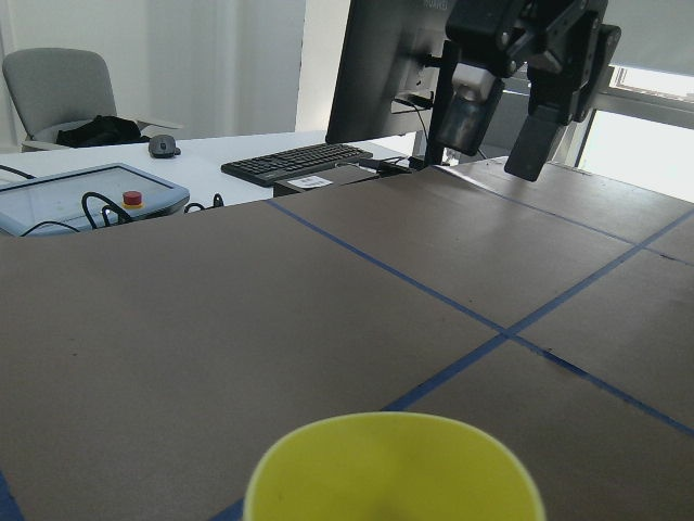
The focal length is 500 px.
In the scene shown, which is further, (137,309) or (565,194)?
(565,194)

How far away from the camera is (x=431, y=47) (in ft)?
3.411

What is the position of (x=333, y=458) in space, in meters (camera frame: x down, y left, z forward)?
(0.066, 0.005, 0.170)

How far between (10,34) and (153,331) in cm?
218.0

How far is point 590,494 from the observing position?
1.065 ft

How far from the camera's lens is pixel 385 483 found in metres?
0.173

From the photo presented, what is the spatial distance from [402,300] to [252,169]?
699 millimetres

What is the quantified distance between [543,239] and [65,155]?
998 mm

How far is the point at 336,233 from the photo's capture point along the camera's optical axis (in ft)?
2.137

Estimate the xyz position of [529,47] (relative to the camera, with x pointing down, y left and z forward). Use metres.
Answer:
(-0.108, -0.092, 0.253)

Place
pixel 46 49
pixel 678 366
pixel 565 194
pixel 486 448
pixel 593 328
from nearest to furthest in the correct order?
pixel 486 448
pixel 678 366
pixel 593 328
pixel 565 194
pixel 46 49

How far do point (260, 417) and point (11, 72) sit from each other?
1692 millimetres

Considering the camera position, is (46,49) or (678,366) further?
(46,49)

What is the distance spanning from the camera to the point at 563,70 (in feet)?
0.999

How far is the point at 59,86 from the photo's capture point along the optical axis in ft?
5.606

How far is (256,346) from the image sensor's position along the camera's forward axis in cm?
42.0

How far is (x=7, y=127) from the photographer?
2.099 m

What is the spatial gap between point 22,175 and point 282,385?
32.31 inches

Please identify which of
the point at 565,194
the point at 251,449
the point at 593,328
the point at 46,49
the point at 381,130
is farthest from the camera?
the point at 46,49

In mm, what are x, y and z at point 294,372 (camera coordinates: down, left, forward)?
(87, 41, 396)

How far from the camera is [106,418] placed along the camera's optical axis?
0.330 meters

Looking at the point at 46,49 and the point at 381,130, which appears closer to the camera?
the point at 381,130

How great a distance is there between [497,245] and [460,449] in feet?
1.816
